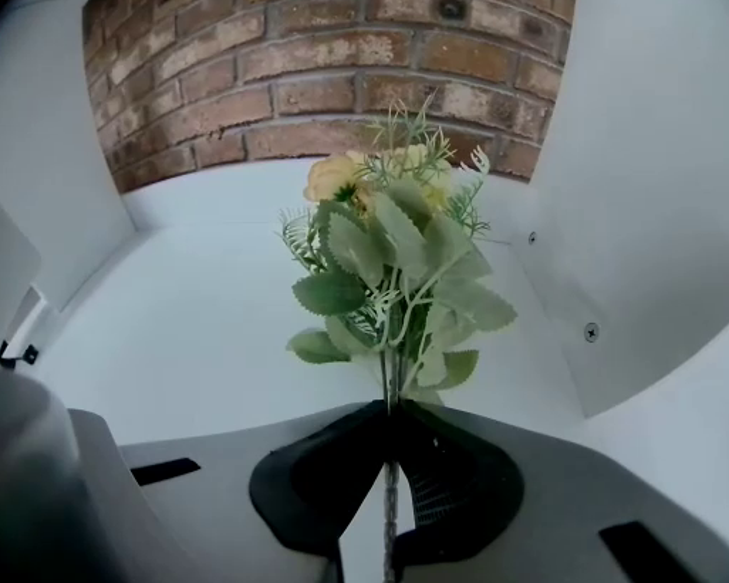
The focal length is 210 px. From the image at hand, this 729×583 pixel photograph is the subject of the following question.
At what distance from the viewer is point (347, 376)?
0.136m

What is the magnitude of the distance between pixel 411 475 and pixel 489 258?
0.227 metres

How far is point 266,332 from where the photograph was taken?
162mm

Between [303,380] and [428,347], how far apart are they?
85mm

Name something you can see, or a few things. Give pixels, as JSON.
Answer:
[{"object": "flowers", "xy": [391, 262]}]

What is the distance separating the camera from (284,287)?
19.6cm

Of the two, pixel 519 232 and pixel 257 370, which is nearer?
pixel 257 370

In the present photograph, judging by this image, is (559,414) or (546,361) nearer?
(559,414)

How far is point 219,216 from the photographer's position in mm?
295

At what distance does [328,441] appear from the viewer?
0.066 metres

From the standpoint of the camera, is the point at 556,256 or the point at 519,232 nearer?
the point at 556,256

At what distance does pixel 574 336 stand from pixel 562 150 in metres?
0.183

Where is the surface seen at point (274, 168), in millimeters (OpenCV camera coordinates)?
(-114, -152, 242)

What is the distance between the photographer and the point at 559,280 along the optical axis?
0.152 m

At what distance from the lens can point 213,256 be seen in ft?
0.782

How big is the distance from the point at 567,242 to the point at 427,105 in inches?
9.07

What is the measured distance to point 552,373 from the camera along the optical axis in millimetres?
123

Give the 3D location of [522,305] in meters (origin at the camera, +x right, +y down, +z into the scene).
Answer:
(0.150, 0.012, 0.172)
